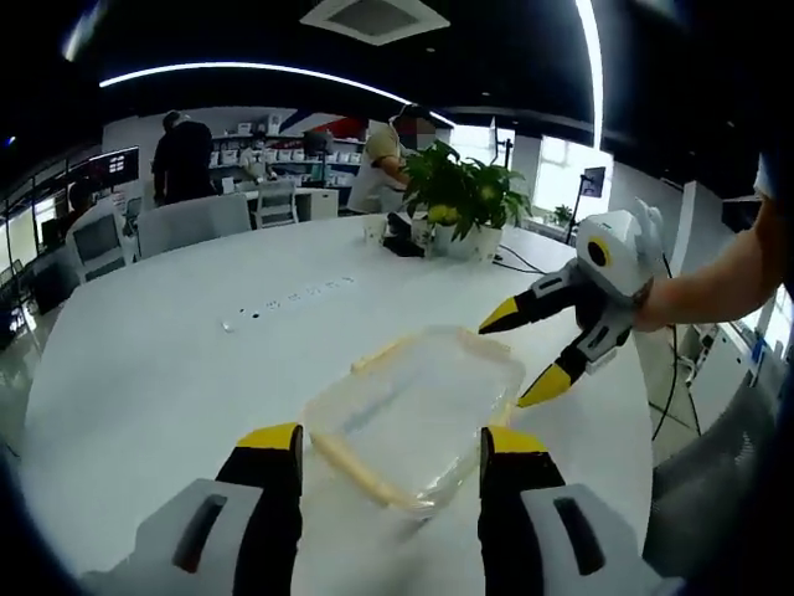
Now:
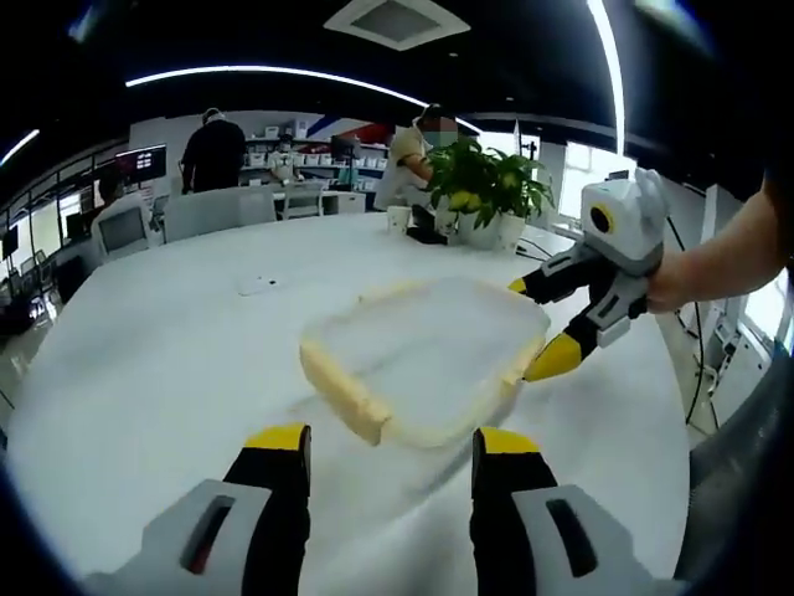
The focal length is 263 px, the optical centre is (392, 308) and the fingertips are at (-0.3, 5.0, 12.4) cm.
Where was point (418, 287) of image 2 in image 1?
[404, 343]
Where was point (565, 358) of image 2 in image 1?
[554, 388]
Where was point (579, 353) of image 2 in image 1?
[568, 382]
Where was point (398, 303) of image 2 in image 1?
[389, 367]
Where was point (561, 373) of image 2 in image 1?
[550, 398]
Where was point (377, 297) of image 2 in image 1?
[367, 361]
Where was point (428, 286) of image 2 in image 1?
[413, 341]
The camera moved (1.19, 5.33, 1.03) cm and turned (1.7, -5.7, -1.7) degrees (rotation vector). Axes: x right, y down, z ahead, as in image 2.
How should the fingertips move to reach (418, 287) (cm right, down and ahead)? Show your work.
Same point in image 1: (404, 343)
Lens distortion: small
Without the rotation = (404, 343) rotated by (-1.7, 5.7, 1.7) degrees = (429, 352)
Shift in y = 352 - 287 = 65 px
Pixels from centre = 352 - 308 = 44 px
Depth = (focal length * move down - pixels from centre * move ahead) / shift = (263 * 5.33 - 44 * 1.03) / 65 = (1401.79 - 45.32) / 65 = 1356.47 / 65 = 20.9 cm
Right of the camera = (x - centre x) * depth / focal length = (418 - 392) * 20.9 / 263 = 2.1 cm
Down from the camera = (y - centre y) * depth / focal length = (287 - 308) * 20.9 / 263 = -1.7 cm
From the fingertips = (right, down, depth) - fingertips = (2.1, -1.7, 20.9) - (-0.3, 5.0, 12.4) = (2.4, -6.7, 8.5) cm
Between the fingers? no
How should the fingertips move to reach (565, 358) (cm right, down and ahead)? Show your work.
Same point in image 1: (554, 388)
Lens distortion: too large to triangulate
Estimated depth ≈ 15.8 cm
Right of the camera ≈ 12.5 cm
Down from the camera ≈ 3.6 cm
From the fingertips = (right, down, depth) - fingertips = (12.5, 3.6, 15.8) - (-0.3, 5.0, 12.4) = (12.8, -1.4, 3.4) cm
Between the fingers? no
